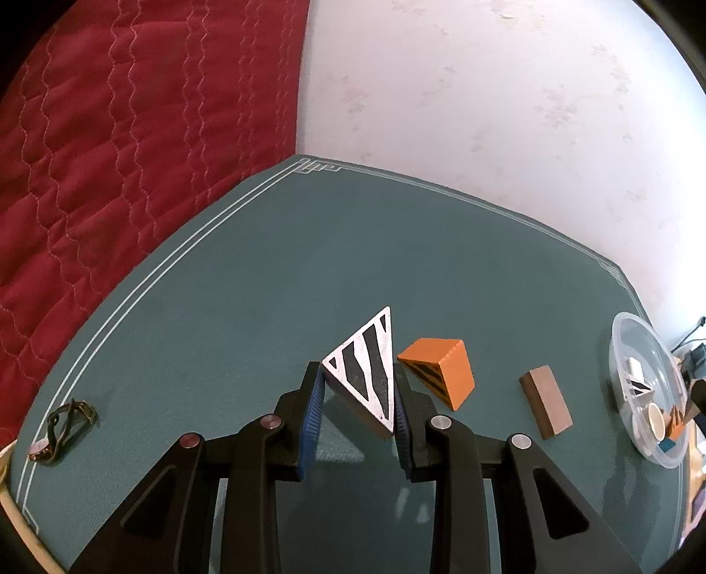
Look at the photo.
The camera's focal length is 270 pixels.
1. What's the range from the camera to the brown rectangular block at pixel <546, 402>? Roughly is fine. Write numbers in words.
sixteen centimetres
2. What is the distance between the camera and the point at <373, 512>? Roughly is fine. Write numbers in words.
twelve centimetres
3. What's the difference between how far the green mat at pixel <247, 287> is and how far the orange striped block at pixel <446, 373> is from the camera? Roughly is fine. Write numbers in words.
six centimetres
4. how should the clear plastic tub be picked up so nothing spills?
keep it level and lift gently
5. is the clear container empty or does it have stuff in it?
it has several small pieces in it.
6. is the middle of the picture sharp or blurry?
fairly sharp
